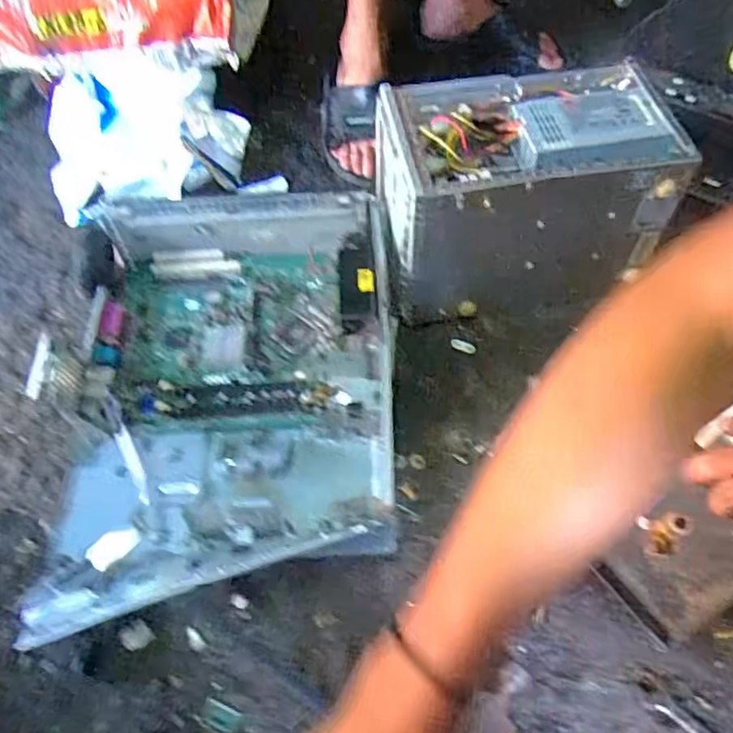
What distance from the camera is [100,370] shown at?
0.65 m

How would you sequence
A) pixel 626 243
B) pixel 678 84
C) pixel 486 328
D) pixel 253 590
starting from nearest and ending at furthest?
1. pixel 253 590
2. pixel 626 243
3. pixel 486 328
4. pixel 678 84

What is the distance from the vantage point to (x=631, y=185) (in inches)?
23.69

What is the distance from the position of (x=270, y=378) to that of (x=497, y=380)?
0.812ft

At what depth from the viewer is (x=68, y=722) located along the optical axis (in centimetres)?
51.4

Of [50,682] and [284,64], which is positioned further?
[284,64]

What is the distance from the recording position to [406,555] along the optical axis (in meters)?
0.59

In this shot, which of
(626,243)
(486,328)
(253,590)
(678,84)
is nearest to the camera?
(253,590)

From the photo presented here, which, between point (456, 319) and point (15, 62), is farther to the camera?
point (15, 62)

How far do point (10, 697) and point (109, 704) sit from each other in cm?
8.9

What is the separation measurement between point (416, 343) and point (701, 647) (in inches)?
15.49

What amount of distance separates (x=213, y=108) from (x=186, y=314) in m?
0.35

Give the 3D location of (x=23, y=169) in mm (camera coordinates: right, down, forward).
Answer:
(-501, -288, 909)

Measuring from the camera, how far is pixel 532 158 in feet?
2.00

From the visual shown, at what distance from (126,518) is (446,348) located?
378 millimetres

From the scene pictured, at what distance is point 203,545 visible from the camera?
1.900 feet

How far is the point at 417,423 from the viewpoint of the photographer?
2.157 ft

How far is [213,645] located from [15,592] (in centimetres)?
19.9

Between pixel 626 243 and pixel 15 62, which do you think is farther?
pixel 15 62

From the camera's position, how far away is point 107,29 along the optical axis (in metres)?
0.82

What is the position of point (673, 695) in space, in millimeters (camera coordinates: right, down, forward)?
(253, 271, 513)

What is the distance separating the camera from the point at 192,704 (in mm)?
525

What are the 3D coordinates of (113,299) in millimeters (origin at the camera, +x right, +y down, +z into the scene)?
(-298, -79, 734)
